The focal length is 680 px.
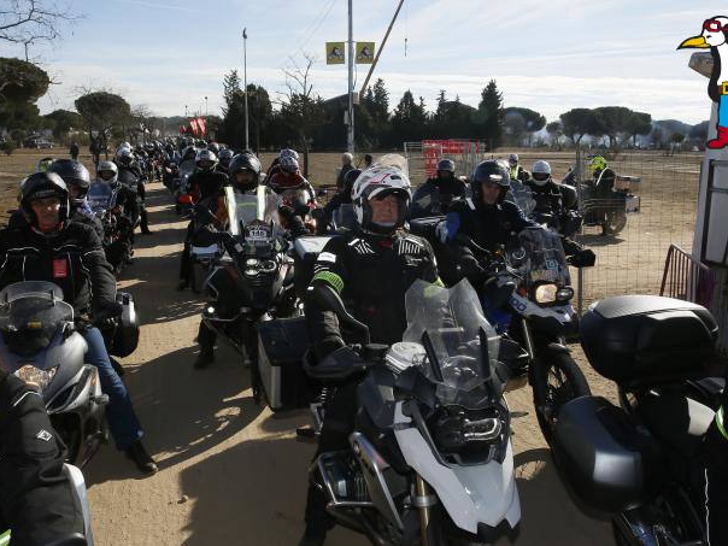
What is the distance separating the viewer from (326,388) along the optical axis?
4169 mm

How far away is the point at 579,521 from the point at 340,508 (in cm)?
182

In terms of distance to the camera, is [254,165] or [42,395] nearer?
[42,395]

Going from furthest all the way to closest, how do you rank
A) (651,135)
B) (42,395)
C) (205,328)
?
(651,135) > (205,328) > (42,395)

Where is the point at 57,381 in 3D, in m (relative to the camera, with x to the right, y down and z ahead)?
(-1.78, 0.63, 3.86)

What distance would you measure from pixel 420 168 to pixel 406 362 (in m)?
19.2

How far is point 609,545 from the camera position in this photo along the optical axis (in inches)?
162

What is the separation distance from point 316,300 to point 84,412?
161 cm

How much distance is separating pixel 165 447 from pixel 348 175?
811 centimetres

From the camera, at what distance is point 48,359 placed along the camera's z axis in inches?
153

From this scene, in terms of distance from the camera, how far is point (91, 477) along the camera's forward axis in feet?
15.7

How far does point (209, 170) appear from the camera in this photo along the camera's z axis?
497 inches

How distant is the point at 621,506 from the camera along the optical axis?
288 cm

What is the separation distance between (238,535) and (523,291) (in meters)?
2.67

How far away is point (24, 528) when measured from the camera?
2.08m

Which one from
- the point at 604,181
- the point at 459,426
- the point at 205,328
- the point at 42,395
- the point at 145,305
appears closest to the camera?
the point at 459,426

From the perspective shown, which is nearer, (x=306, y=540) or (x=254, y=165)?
(x=306, y=540)

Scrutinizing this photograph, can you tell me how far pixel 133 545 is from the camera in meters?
4.01

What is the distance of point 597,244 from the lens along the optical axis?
15.7 m

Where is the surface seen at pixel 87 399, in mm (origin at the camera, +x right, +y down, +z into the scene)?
(-1673, 765, 4027)

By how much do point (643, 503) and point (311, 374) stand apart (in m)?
1.53

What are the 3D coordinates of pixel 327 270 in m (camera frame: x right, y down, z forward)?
(-0.21, -0.01, 3.92)

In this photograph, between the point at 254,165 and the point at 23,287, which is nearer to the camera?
the point at 23,287
